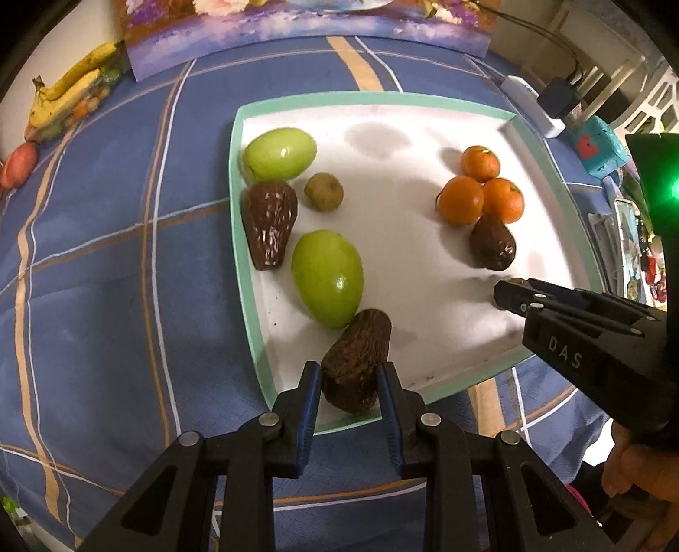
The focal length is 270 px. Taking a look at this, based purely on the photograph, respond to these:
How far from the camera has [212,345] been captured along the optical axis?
0.480 ft

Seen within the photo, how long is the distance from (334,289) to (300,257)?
0.080ft

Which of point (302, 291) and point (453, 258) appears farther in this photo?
point (453, 258)

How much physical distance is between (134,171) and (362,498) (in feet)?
1.039

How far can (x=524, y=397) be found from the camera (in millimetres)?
150

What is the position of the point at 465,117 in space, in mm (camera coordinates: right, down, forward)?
(129, -169, 220)

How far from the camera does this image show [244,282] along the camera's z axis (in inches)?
5.34

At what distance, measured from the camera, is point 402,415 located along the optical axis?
75mm

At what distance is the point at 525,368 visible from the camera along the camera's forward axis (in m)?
0.158

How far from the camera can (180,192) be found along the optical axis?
0.576 ft

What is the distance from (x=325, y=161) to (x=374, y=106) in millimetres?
76

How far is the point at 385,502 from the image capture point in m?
0.121

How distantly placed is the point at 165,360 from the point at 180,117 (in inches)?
8.97

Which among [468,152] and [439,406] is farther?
[468,152]

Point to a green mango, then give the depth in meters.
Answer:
(328, 278), 0.131 meters

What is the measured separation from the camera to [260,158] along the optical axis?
0.150 m

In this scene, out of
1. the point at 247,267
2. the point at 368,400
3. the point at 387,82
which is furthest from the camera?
the point at 387,82

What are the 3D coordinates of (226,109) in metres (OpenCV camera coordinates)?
(-0.108, -0.163, 0.203)
